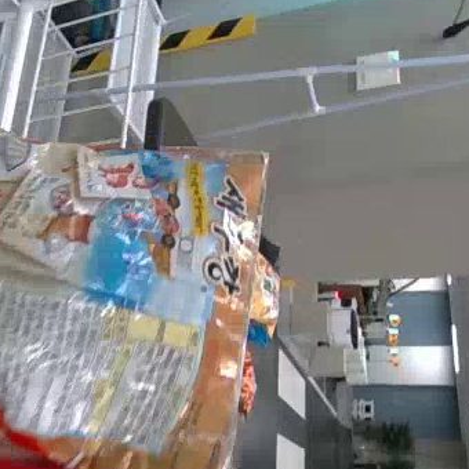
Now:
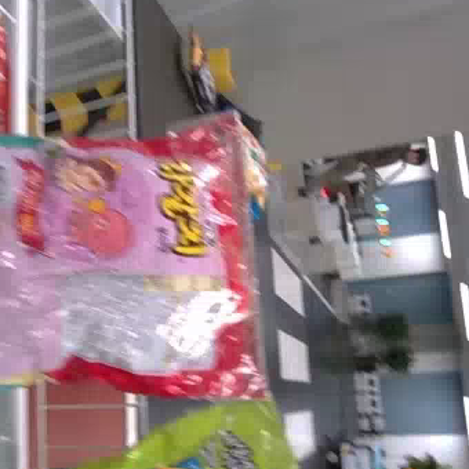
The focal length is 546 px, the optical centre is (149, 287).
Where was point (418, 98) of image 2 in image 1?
[443, 238]
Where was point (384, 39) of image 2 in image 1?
[413, 181]
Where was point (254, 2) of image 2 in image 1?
[283, 128]
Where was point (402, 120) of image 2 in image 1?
[424, 256]
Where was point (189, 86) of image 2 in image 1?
hidden
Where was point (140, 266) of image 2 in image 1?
out of view
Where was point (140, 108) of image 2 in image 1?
hidden
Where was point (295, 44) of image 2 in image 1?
[322, 175]
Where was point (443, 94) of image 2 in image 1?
out of view
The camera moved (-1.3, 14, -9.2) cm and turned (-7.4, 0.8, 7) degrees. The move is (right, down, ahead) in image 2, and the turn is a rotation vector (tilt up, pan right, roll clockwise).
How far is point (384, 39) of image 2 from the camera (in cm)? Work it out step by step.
Match in image 1: (413, 181)
Lens distortion: too large to triangulate
Depth by eye ≈ 152.3 cm
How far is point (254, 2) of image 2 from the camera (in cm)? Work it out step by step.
Match in image 1: (283, 128)
Lens distortion: too large to triangulate
Depth by eye ≈ 156.6 cm
